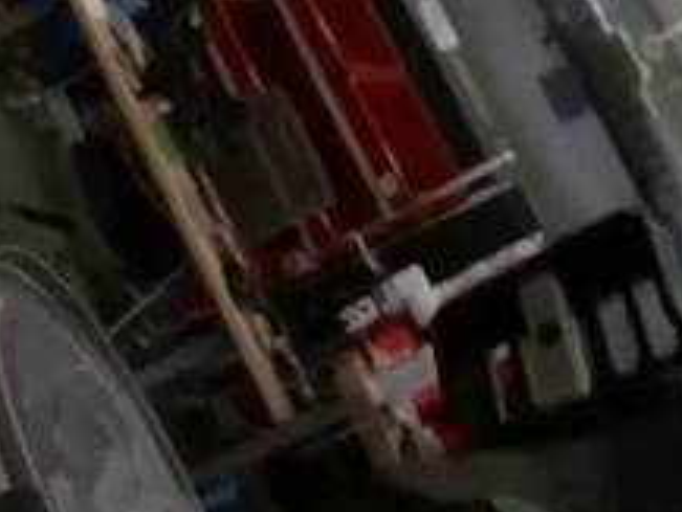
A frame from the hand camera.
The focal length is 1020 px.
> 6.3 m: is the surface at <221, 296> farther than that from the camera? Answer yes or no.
No.
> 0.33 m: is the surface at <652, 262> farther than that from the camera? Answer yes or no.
No.
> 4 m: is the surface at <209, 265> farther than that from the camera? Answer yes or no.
No.
